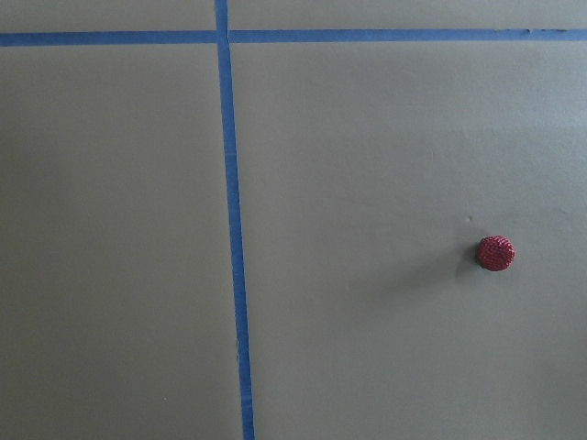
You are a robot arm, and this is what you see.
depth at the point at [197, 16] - 332 mm.
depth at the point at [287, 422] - 365 mm.
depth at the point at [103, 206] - 333 mm.
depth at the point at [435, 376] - 380 mm.
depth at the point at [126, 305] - 341 mm.
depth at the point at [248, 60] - 340 mm.
